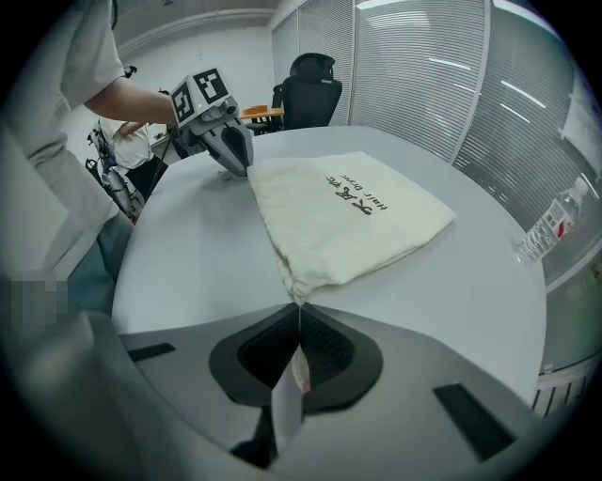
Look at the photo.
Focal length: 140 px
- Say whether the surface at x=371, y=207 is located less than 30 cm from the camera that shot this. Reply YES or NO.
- YES
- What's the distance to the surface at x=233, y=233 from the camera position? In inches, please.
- 7 in
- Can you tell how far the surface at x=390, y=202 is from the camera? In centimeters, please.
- 21 cm
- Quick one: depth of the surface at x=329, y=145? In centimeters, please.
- 39 cm
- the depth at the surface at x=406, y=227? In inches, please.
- 7 in
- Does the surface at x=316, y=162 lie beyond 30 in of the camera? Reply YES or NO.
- NO
